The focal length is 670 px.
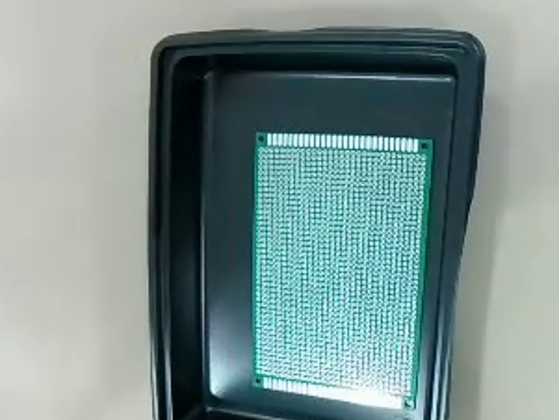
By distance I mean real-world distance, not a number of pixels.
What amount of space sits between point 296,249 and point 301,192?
2.6 cm

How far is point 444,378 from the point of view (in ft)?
0.807

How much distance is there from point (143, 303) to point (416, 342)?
0.141m

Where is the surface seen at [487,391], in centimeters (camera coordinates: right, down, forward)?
(8.9, 7.8, 26.9)

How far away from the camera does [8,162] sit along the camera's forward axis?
0.366 meters

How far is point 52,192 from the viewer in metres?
0.353

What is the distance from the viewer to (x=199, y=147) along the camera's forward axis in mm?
308

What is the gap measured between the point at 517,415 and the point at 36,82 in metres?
0.302

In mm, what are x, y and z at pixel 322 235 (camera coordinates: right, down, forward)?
(19, 11, 293)

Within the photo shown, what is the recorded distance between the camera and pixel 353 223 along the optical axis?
0.940 ft

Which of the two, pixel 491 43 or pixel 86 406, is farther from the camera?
pixel 86 406

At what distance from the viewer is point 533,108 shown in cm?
25.3

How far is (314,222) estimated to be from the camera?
0.964 feet

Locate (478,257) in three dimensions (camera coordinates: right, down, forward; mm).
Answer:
(82, 19, 267)

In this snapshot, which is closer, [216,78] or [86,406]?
[216,78]

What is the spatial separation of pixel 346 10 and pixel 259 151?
0.074 meters

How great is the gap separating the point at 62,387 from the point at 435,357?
0.742ft

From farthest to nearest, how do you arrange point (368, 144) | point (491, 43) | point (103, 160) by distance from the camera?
point (103, 160) > point (368, 144) > point (491, 43)

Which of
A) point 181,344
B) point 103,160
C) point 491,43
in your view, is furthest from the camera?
point 103,160

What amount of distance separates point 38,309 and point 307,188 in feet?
0.594

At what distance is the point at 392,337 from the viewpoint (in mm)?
284

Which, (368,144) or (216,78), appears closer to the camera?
(368,144)

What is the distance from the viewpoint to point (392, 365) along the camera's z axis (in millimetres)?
285
